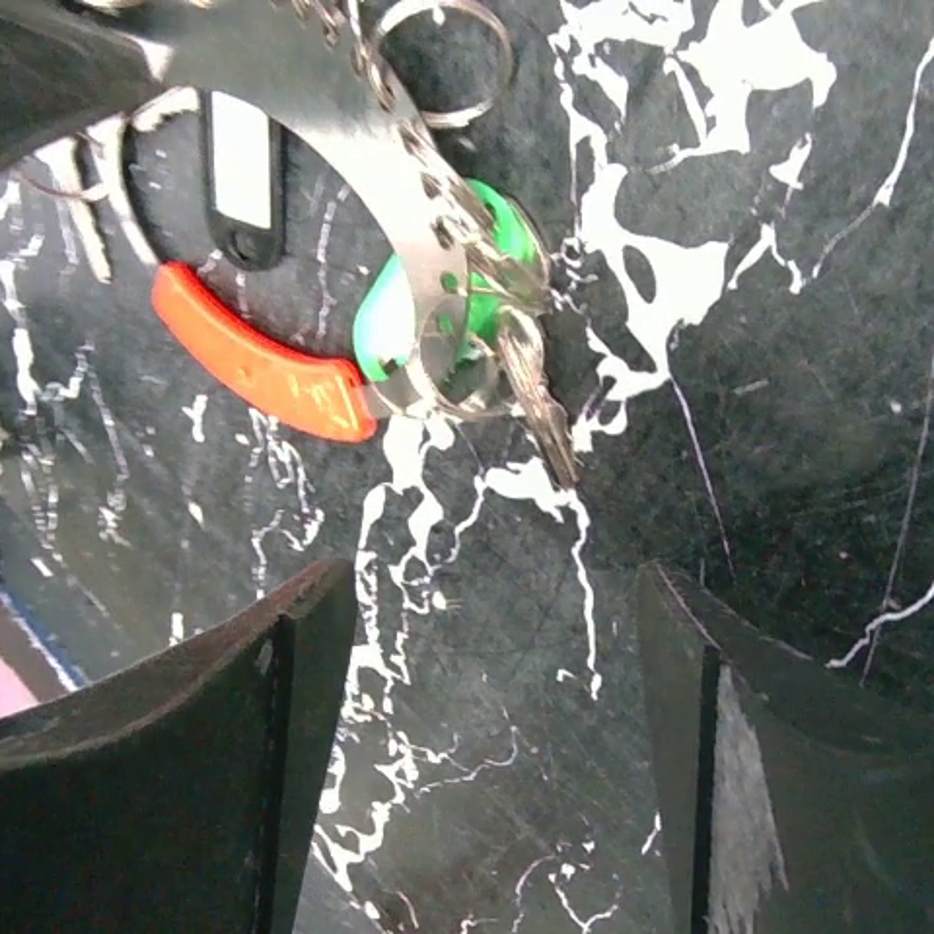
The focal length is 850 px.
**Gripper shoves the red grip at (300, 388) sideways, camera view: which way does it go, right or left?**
left

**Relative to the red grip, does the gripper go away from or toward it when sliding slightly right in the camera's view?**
away from

